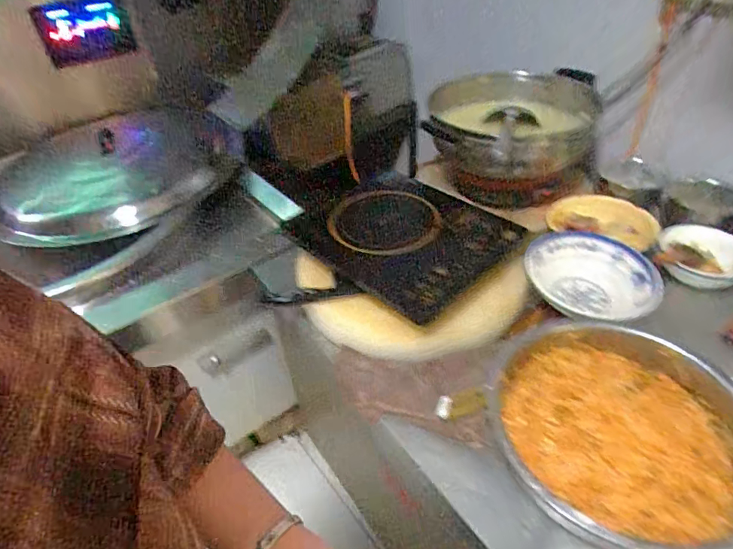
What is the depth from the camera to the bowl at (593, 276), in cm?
79.3
